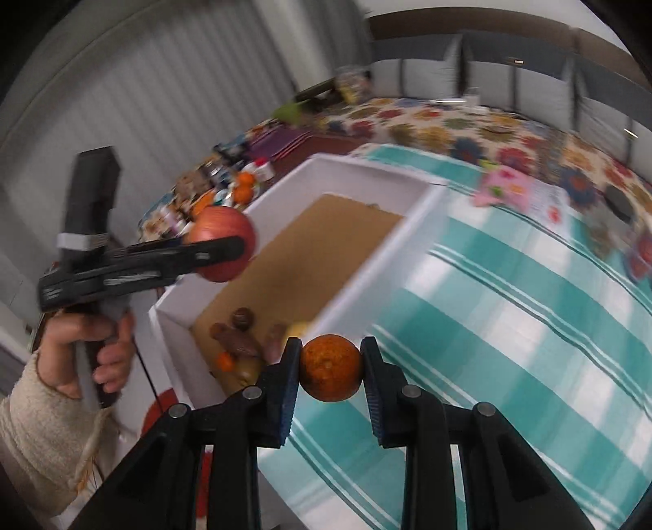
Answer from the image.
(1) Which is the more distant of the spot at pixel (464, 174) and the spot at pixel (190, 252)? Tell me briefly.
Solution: That's the spot at pixel (464, 174).
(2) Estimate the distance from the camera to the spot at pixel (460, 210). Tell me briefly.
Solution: 16.6 inches from the camera.
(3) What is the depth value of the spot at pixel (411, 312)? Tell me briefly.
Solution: 13.6 inches from the camera.
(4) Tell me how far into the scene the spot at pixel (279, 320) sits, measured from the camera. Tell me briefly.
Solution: The spot at pixel (279, 320) sits about 16.0 inches away.
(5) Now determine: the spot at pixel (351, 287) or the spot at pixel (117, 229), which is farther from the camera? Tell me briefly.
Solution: The more distant is the spot at pixel (117, 229).
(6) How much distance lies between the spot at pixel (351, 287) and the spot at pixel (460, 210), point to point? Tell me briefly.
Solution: Roughly 11.9 inches in a straight line.
